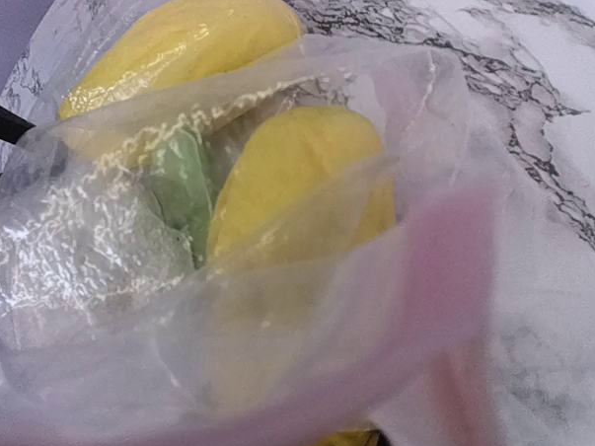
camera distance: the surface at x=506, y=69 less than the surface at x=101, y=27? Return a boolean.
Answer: true
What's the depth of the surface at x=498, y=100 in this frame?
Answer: Looks like 4.6 in.
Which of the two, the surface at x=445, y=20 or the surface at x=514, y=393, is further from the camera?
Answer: The surface at x=445, y=20 sits farther back.
